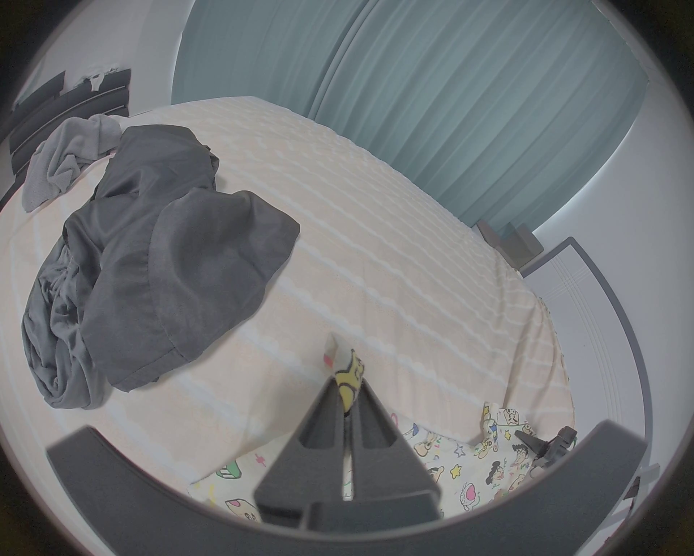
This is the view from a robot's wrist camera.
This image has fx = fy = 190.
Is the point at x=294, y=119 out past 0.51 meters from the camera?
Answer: yes
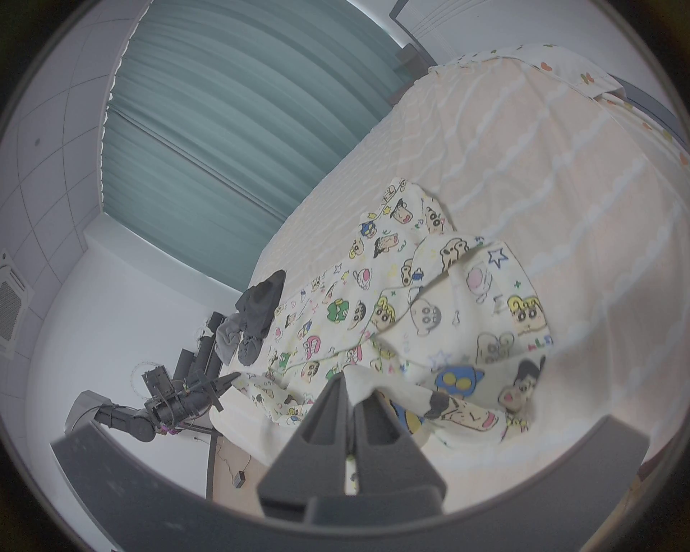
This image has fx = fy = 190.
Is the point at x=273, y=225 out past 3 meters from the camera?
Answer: no
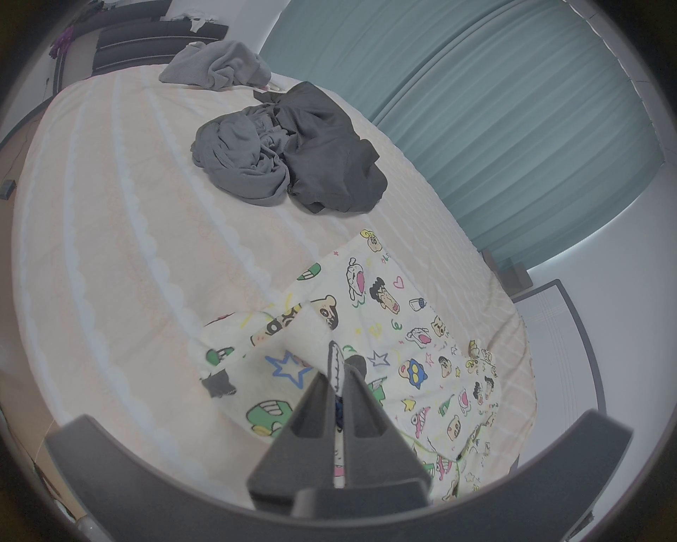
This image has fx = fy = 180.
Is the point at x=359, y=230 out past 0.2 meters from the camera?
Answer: yes
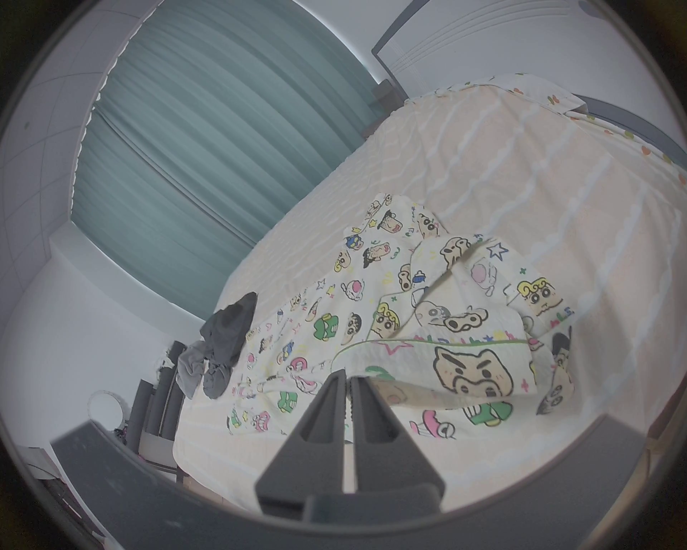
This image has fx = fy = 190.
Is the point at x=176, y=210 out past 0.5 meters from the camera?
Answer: yes
